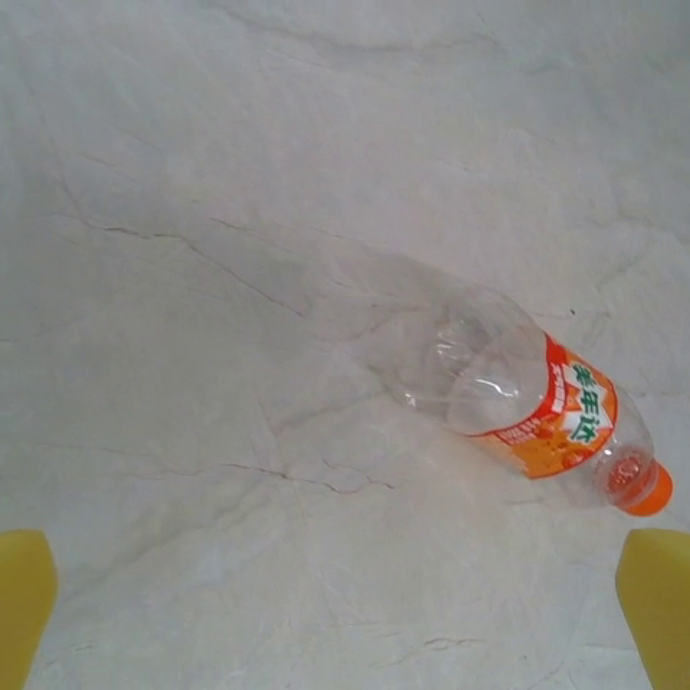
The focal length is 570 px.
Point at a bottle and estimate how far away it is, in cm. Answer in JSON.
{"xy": [555, 410], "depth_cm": 22.0}
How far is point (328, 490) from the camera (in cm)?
22.9
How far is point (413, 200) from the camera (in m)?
0.287
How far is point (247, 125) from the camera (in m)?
0.249
